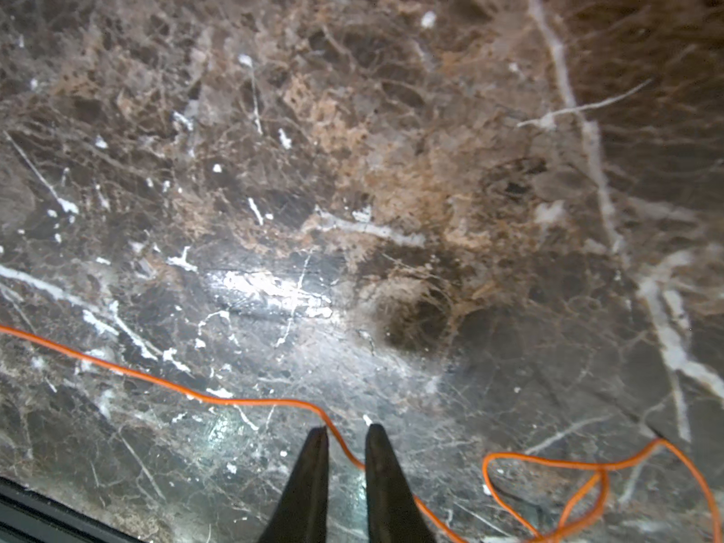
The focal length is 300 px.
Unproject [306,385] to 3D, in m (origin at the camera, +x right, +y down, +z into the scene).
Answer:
(-0.025, 0.048, 0.135)

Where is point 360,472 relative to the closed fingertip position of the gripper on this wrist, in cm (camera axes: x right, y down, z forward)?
(0.5, 3.9, 5.0)

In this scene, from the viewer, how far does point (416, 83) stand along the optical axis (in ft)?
0.32

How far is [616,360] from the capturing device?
113 millimetres

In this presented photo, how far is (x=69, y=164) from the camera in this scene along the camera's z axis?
122 millimetres

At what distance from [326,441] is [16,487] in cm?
25.9

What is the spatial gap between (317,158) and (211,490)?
0.17 m

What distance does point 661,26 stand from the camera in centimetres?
8.6

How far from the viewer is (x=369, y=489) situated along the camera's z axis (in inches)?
3.28

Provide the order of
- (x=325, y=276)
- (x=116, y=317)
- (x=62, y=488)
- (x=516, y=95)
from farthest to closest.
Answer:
1. (x=62, y=488)
2. (x=116, y=317)
3. (x=325, y=276)
4. (x=516, y=95)

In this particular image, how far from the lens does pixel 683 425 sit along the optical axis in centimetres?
11.6

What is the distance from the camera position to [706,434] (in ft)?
0.38

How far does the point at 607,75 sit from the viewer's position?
9.1 cm

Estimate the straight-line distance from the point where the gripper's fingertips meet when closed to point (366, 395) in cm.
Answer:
3.8

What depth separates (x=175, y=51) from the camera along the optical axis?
0.341 feet

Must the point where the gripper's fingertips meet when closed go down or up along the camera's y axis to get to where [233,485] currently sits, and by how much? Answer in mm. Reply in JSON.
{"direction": "down", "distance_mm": 58}

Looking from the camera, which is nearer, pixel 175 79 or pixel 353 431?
pixel 175 79

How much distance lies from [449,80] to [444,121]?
1.1 cm

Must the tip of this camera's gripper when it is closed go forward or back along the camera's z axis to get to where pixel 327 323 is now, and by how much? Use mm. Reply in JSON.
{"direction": "forward", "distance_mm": 31}

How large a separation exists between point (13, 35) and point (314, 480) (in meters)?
0.18

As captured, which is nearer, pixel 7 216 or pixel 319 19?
pixel 319 19

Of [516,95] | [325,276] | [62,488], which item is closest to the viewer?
[516,95]

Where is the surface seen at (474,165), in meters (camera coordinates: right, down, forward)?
(0.037, -0.033, 0.102)

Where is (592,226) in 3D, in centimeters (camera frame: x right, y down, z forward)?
(7.5, -1.4, 10.2)

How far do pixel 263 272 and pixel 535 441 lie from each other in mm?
128

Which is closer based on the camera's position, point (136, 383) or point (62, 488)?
point (136, 383)
